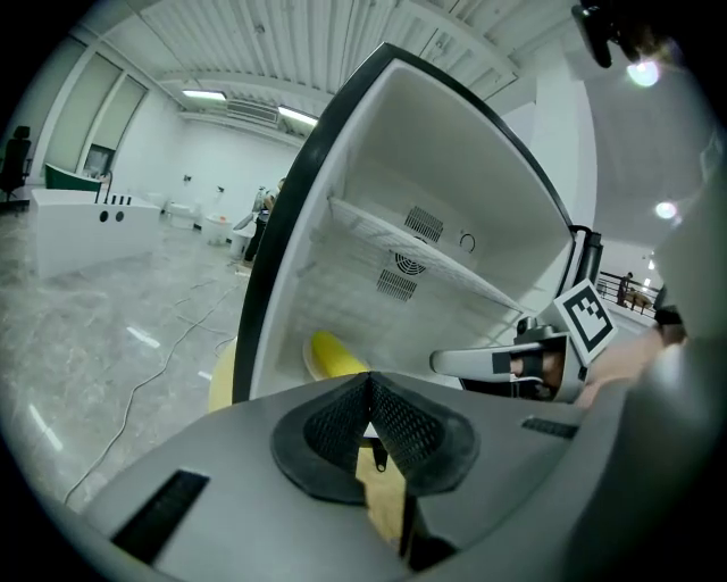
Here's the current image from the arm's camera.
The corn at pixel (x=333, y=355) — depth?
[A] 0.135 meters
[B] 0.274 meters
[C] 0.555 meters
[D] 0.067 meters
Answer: [B]
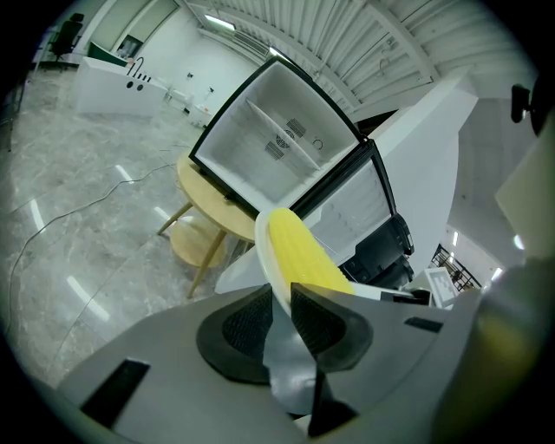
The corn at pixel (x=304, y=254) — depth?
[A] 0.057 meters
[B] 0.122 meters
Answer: [B]
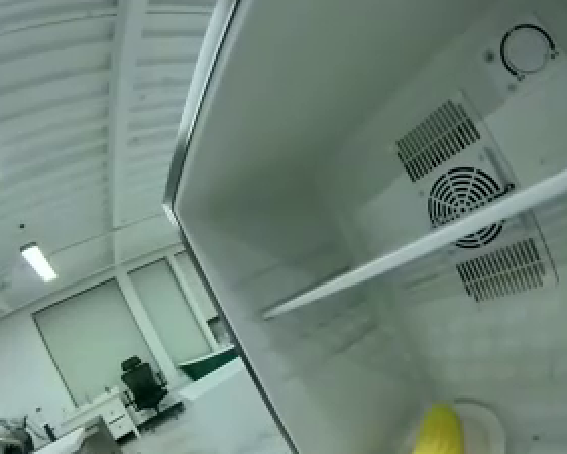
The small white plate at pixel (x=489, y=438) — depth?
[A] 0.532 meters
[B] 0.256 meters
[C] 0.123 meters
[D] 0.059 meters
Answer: [B]
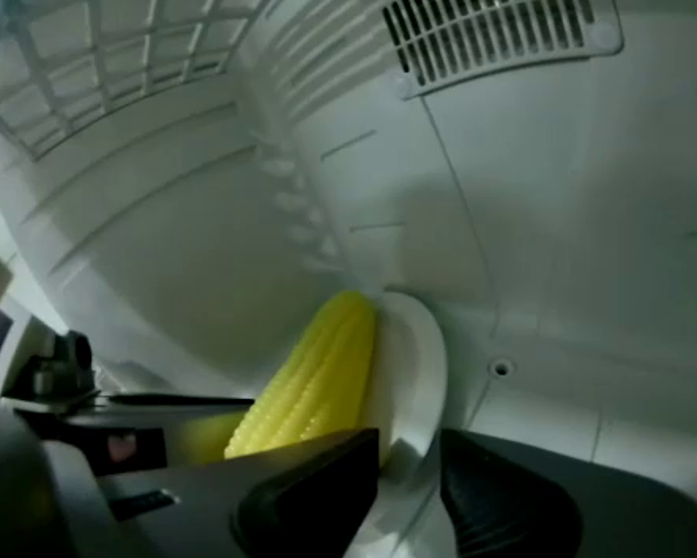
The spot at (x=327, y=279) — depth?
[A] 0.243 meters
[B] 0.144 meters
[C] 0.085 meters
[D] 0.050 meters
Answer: [A]
